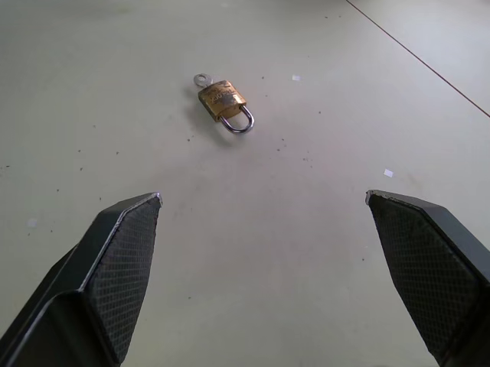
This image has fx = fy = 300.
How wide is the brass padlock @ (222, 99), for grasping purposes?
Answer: Somewhere near 24mm.
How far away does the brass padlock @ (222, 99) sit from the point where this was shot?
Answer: It's 197mm away.
